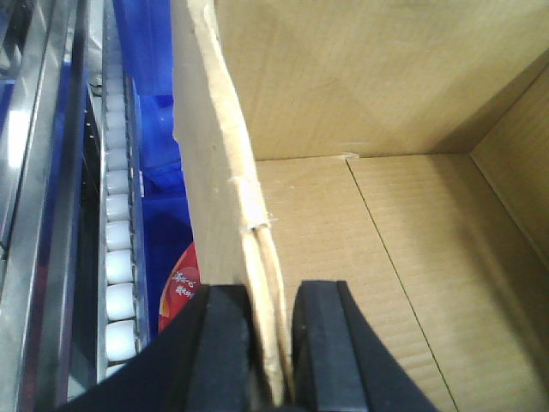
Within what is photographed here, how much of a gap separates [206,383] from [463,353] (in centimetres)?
30.7

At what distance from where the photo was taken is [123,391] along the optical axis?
0.220ft

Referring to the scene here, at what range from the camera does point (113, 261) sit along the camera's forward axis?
0.435 meters

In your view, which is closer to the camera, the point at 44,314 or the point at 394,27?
the point at 394,27

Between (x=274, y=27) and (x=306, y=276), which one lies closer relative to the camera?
(x=274, y=27)

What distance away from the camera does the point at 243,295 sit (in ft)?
0.319

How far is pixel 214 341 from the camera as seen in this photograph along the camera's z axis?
8.2 cm

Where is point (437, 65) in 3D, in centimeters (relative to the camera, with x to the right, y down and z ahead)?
(12.9, -9.1, 31.9)

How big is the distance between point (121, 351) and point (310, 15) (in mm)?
329

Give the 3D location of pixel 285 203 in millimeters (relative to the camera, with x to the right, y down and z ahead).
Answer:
(17, 14, 361)

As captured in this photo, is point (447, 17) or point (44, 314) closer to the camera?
point (447, 17)

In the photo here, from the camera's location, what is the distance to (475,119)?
39.2 cm

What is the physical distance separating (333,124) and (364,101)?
0.032 m

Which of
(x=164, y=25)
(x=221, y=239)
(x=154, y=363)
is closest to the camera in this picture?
(x=154, y=363)

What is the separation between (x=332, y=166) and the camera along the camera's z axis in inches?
15.44

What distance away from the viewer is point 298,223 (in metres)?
0.352

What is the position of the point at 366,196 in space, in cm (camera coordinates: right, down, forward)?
(9.2, 0.8, 38.2)

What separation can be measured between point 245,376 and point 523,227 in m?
0.397

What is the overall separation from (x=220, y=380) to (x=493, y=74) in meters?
0.354

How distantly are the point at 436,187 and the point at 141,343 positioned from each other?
31.5 centimetres

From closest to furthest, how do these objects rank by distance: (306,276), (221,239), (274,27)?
(221,239), (274,27), (306,276)

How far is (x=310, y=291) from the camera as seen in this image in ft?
0.319

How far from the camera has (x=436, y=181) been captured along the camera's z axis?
41.1 centimetres
